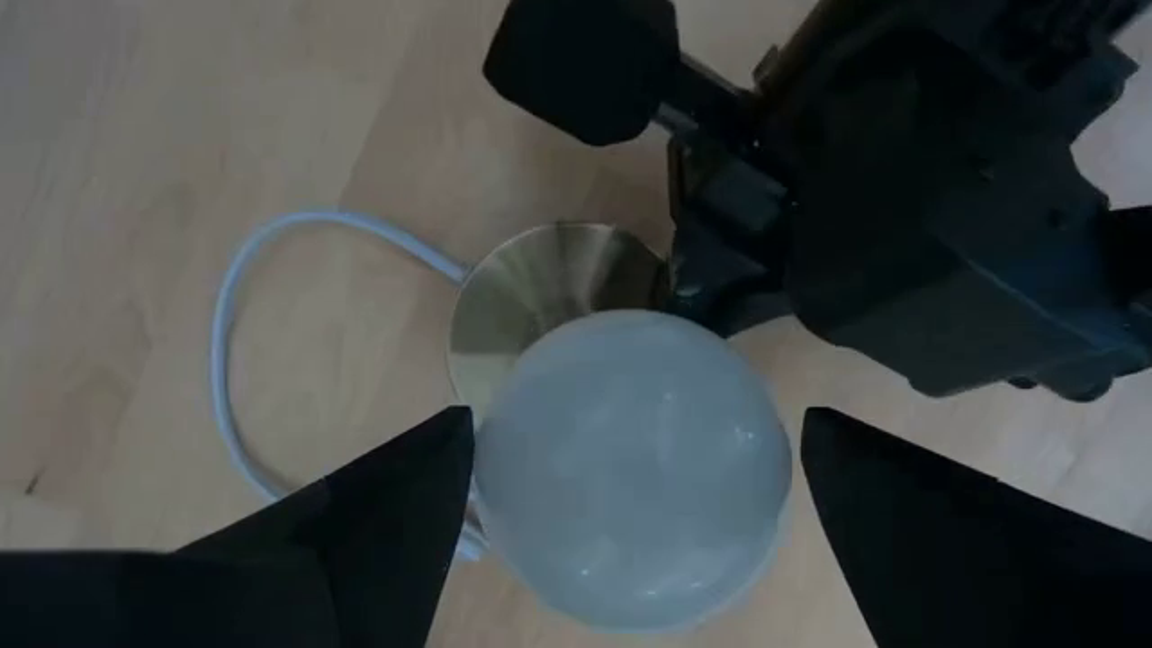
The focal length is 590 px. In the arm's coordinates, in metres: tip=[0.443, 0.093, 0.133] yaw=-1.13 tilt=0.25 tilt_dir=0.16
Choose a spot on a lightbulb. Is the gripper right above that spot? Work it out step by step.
Lightbulb: at (634, 458)
Where the gripper would land: (636, 427)
Gap right in the image ~ -0.002 m
Gap up in the image ~ -0.002 m
Image right, in the arm's axes = (cos(yaw), sin(yaw)) = (cos(-1.13), sin(-1.13)) = (0.427, -0.904)
Image up, in the arm's axes = (-sin(yaw), cos(yaw)) = (0.904, 0.427)
Move = gap right * image right + gap up * image up = -0.002 * (0.427, -0.904) + (-0.002) * (0.904, 0.427) = (-0.003, 0.001) m
Goal = tip + move = (0.443, 0.093) + (-0.003, 0.001) = (0.440, 0.094) m
Length of the move = sqrt((-0.003)**2 + 0.001**2) = 0.003 m
Lined up (within 0.02 m)? 0.003 < 0.02, so yes
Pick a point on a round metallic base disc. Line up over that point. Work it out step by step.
Round metallic base disc: at (569, 270)
Where the gripper would land: (636, 427)
Gap right in the image ~ -0.006 m
Gap up in the image ~ 0.026 m
Image right, in the arm's axes = (cos(yaw), sin(yaw)) = (cos(-1.13), sin(-1.13)) = (0.427, -0.904)
Image up, in the arm's axes = (-sin(yaw), cos(yaw)) = (0.904, 0.427)
Move = gap right * image right + gap up * image up = -0.006 * (0.427, -0.904) + 0.026 * (0.904, 0.427) = (0.021, 0.017) m
Goal = tip + move = (0.443, 0.093) + (0.021, 0.017) = (0.464, 0.110) m
Length of the move = sqrt(0.021**2 + 0.017**2) = 0.027 m
Already lined up (within 0.02 m)? 0.027 >= 0.02, so no
